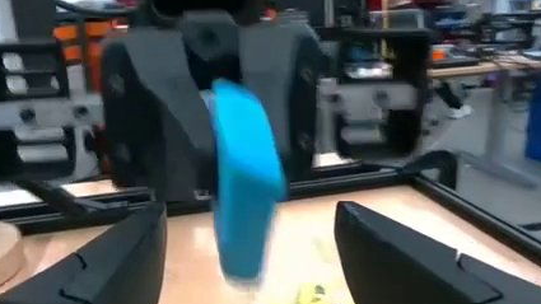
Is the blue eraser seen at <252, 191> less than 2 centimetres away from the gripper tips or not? No.
